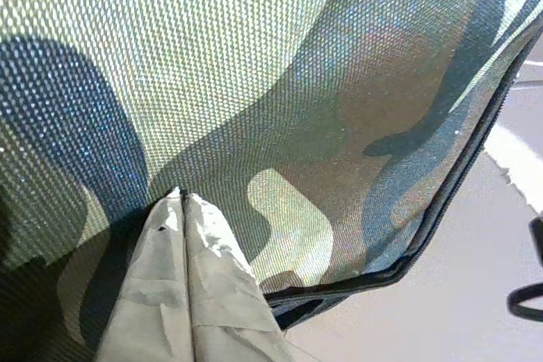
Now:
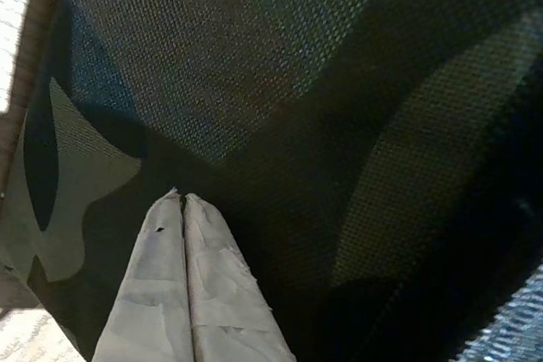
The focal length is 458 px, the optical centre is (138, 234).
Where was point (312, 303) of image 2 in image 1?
out of view
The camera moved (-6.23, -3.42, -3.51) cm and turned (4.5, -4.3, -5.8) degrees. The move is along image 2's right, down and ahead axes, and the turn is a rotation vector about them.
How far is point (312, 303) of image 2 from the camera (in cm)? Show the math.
Same point in image 1: out of view, so can't triangulate
Depth ≈ 10.8 cm
